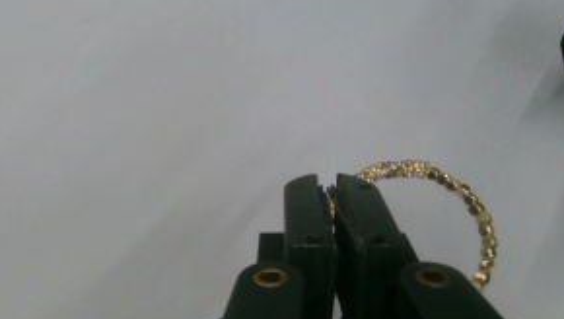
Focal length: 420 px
1. So how far away from us is pixel 520,37 in this picture?
A: 20.7 cm
B: 9.7 cm
A
2. Pixel 520,37 is how far from pixel 257,218?
A: 27.3 cm
B: 15.8 cm
B
3. Does pixel 559,292 appear deeper in the image than pixel 76,10?
A: No
B: Yes
A
4. If I'm looking through this camera, how far away is pixel 59,6?
A: 7.8 cm
B: 32.0 cm
C: 12.5 cm
D: 20.0 cm
D
5. Quick one: depth of pixel 257,218?
A: 8.4 cm
B: 15.1 cm
B
6. Looking at this photo, what's the depth of pixel 224,74?
A: 10.5 cm
B: 56.7 cm
C: 32.3 cm
D: 18.4 cm
D
7. Not the pixel distance, the real one: how far is pixel 224,74 from pixel 76,10?
A: 7.9 cm
B: 5.1 cm
A
